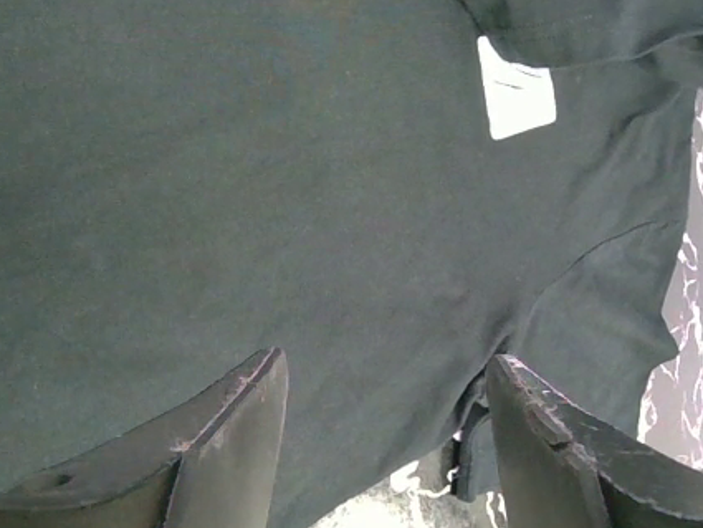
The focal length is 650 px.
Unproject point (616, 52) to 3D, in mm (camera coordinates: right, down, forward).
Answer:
(120, -96, 287)

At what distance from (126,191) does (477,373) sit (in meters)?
0.186

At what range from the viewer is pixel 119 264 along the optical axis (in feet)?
0.716

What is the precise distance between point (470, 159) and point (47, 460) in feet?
0.703

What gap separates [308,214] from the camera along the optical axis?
0.846 feet

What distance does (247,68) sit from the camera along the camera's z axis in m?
0.237

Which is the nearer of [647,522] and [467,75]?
[647,522]

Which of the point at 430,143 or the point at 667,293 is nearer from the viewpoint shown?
the point at 430,143

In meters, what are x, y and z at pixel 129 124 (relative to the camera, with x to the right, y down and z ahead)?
(-0.072, -0.045, 0.216)

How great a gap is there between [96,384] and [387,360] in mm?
123

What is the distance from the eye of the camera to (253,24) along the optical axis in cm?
23.7

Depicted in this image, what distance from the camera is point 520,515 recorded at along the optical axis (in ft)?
0.355

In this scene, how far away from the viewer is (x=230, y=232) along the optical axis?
24.0cm

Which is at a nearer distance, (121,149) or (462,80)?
(121,149)

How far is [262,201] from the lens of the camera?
246 mm

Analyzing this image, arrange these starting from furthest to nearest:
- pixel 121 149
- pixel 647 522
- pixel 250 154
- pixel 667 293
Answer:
pixel 667 293 → pixel 250 154 → pixel 121 149 → pixel 647 522

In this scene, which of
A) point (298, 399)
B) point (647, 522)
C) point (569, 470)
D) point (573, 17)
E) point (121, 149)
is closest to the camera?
point (647, 522)

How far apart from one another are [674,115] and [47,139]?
0.369 m

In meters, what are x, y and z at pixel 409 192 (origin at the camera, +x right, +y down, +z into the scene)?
(0.026, -0.031, 0.287)

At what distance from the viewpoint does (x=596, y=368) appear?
0.388m

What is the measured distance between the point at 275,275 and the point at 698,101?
0.345 m

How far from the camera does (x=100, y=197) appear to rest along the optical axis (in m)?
0.213

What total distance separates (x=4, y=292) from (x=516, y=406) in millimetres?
160
